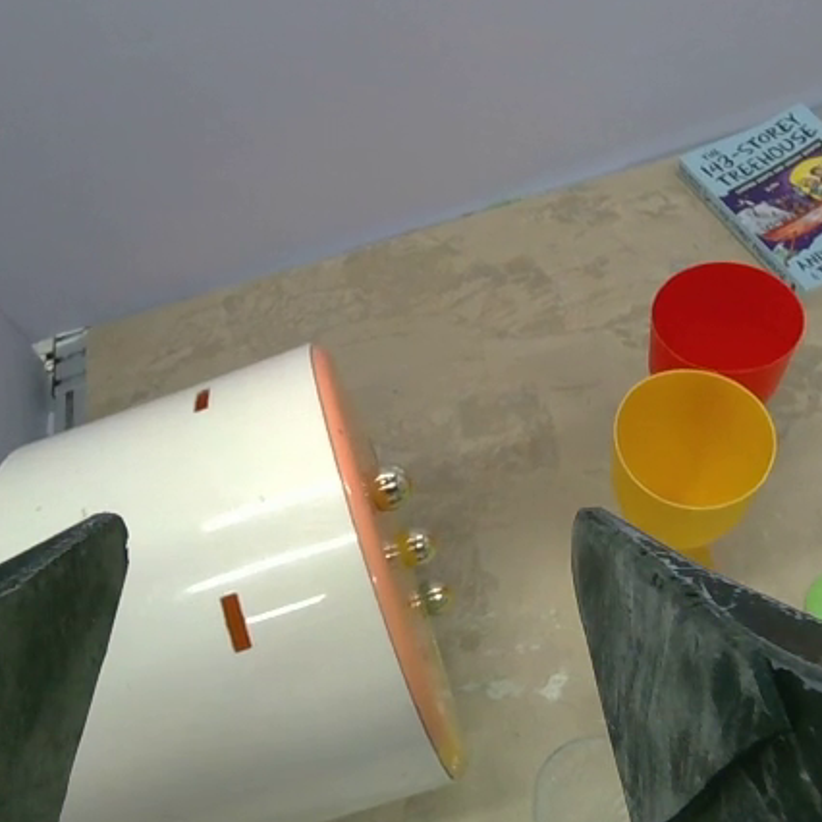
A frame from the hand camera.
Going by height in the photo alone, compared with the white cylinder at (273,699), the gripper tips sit higher.
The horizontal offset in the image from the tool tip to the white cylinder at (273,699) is 3.6 cm left.
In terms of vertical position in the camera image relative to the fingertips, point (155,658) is further down.
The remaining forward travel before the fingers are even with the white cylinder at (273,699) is 3.0 cm.
